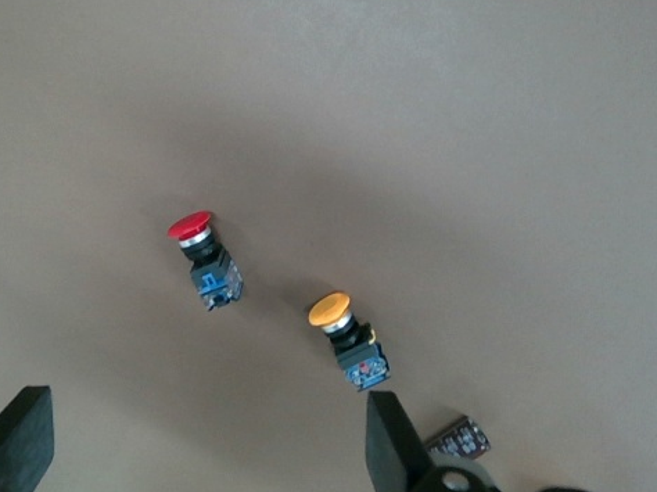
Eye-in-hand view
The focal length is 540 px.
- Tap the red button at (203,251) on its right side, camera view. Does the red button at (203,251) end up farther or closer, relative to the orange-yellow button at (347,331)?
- farther
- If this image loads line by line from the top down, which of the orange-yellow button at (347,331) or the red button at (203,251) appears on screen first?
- the red button
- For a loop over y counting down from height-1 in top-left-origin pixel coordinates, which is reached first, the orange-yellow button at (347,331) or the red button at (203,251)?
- the orange-yellow button
